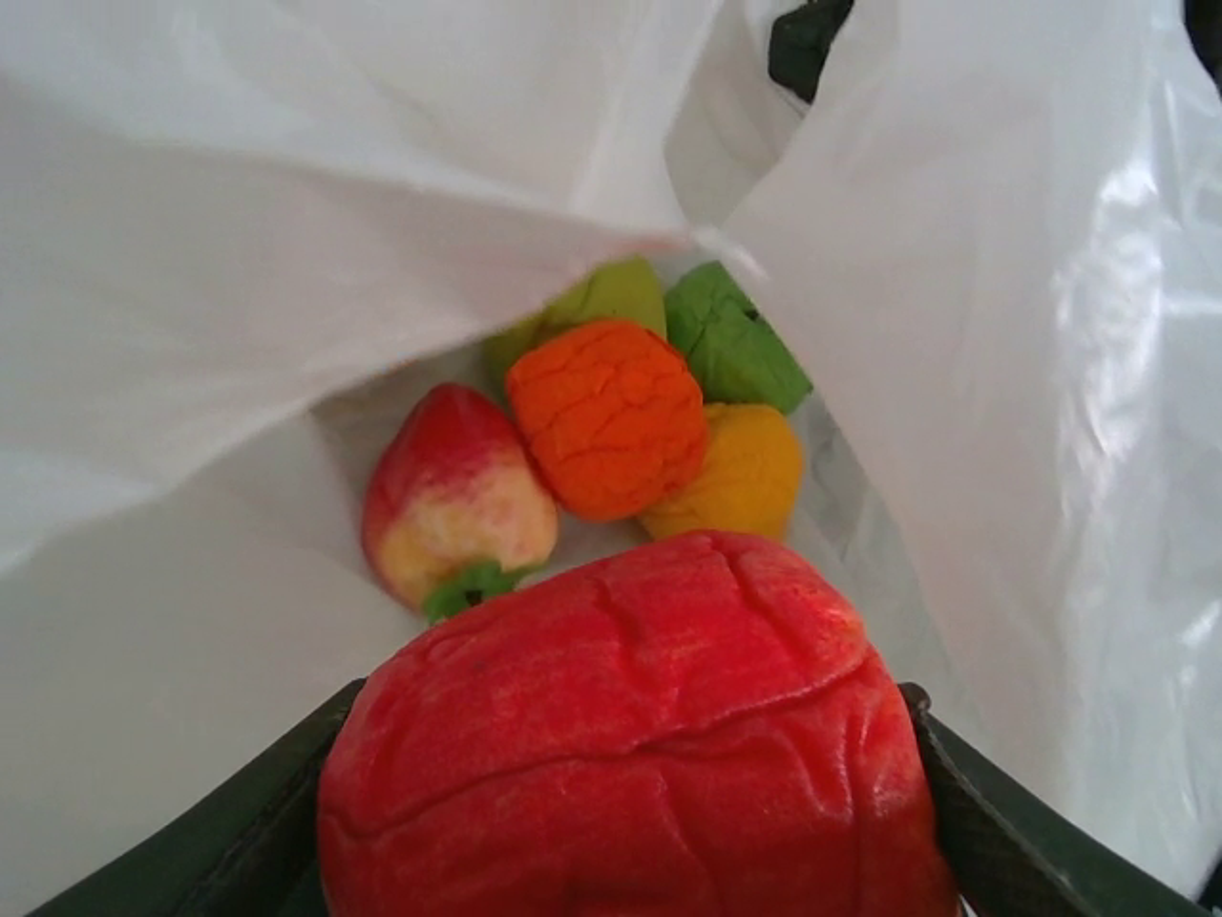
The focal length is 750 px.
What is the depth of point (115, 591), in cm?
20.4
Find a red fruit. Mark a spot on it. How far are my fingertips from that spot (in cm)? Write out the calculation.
Where the fingertips would meet: pixel (619, 719), depth ≈ 9.6 cm
Red fruit: pixel (631, 736), depth ≈ 6.5 cm
Forward = object depth - fingertip depth = 6.5 - 9.6 = -3.1 cm
Right of the fingertips ≈ 0.1 cm
Down from the fingertips ≈ -0.9 cm
Distance = √(forward² + right² + down²) = √((-3.1)² + 0.1² + (-0.9)²) = 3.2 cm
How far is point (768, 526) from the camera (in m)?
0.264
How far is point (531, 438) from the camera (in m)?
0.236
